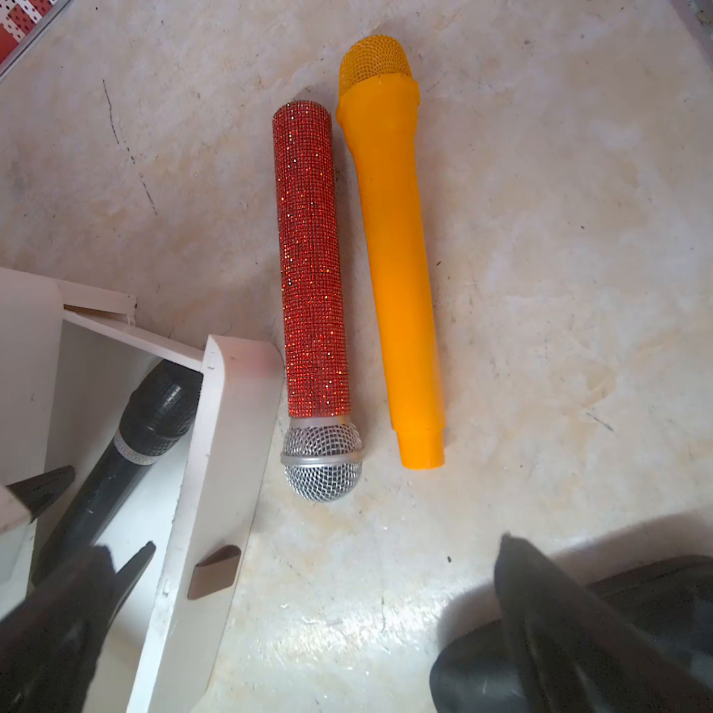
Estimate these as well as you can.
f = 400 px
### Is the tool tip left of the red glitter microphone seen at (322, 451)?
yep

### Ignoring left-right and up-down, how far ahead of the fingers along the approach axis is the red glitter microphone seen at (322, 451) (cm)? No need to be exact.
12

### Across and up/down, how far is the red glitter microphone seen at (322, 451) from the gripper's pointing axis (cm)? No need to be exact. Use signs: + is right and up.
(1, -6)

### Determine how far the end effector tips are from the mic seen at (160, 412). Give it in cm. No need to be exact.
20

